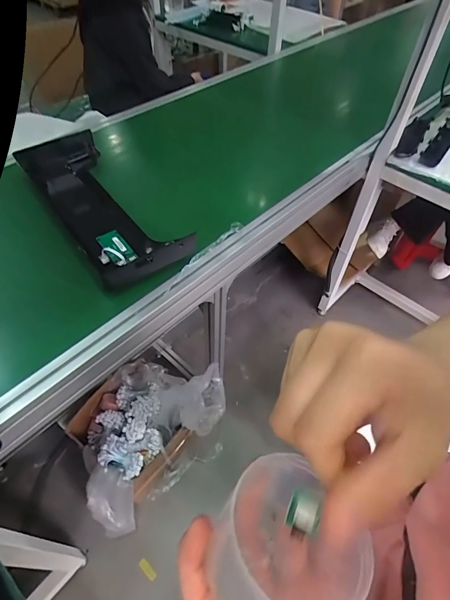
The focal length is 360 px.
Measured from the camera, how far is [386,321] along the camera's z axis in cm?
160.8

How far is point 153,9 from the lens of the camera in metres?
1.849

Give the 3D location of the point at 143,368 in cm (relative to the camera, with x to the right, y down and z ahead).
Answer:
(-26.6, 22.4, 118.2)

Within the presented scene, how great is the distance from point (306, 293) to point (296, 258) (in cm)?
18.1

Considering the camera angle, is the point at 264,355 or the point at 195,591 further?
the point at 264,355

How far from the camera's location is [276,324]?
1.579 meters

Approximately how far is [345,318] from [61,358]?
1.328 meters

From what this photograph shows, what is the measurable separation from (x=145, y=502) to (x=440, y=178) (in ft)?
4.202

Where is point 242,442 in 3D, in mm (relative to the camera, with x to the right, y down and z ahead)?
(61, 504, 1278)

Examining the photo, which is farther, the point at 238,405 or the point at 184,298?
the point at 238,405

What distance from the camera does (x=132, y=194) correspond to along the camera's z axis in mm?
1693

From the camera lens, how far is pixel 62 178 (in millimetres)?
915

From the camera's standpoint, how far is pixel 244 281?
1.720m

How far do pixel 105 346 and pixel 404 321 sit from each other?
1.402 m

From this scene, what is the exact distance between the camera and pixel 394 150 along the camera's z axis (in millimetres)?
1021

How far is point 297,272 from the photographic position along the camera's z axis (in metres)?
1.659

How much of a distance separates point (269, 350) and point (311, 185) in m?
0.779

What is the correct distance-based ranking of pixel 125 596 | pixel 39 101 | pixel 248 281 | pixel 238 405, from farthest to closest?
1. pixel 39 101
2. pixel 248 281
3. pixel 238 405
4. pixel 125 596

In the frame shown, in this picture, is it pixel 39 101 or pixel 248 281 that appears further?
pixel 39 101

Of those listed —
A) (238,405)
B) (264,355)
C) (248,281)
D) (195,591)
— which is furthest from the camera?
(248,281)

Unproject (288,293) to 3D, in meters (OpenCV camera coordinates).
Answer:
(0.293, -0.032, 1.670)

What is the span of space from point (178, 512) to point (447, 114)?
152.3cm

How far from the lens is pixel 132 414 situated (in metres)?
1.059
